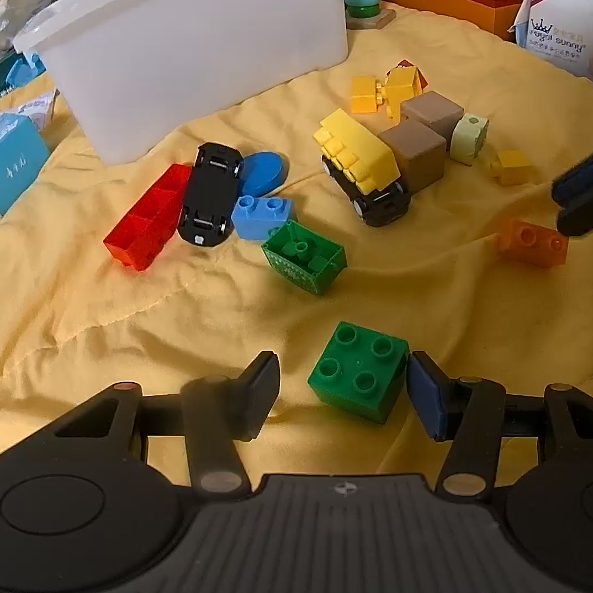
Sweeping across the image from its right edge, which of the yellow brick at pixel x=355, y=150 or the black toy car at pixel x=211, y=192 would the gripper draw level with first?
the yellow brick
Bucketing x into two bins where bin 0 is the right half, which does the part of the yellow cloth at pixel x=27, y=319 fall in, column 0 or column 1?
column 1
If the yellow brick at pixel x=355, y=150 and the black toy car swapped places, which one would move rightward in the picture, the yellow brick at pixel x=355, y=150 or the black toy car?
the black toy car
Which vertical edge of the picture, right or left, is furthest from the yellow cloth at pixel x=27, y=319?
right
